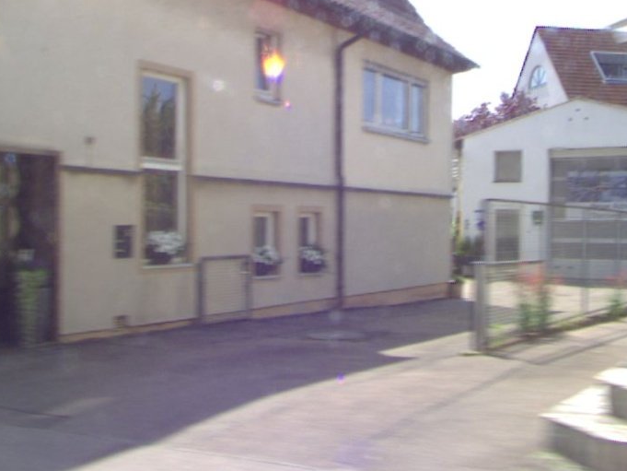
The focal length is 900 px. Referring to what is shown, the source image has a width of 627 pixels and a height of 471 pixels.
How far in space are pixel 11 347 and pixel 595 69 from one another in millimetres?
46505

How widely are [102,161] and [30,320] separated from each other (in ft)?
6.89

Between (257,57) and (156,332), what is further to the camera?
(257,57)

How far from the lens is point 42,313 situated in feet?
32.9

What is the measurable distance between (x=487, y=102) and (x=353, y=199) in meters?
31.2

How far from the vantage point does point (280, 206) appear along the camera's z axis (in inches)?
558

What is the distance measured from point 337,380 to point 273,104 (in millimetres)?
6434

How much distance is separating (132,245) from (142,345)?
1.30m

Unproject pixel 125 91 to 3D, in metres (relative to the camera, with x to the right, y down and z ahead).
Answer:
(-2.34, -1.71, 11.22)

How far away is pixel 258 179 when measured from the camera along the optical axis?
13743mm

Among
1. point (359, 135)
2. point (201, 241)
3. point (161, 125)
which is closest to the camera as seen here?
point (201, 241)

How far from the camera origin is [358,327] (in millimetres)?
13541

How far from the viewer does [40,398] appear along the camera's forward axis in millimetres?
7782

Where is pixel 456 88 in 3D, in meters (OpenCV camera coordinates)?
(3.18, -3.17, 20.22)

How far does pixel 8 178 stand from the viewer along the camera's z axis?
12.1 meters

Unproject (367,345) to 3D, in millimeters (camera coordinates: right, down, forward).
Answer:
(675, 1321, 11392)

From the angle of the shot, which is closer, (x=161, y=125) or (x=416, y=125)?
(x=161, y=125)

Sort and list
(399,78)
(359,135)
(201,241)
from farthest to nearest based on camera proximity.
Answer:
(399,78)
(359,135)
(201,241)

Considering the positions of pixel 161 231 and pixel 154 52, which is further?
pixel 161 231

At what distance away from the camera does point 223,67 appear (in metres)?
12.9

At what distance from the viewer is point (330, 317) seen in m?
14.9

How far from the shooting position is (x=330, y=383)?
27.6 feet

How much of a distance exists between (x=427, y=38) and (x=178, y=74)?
7861 mm
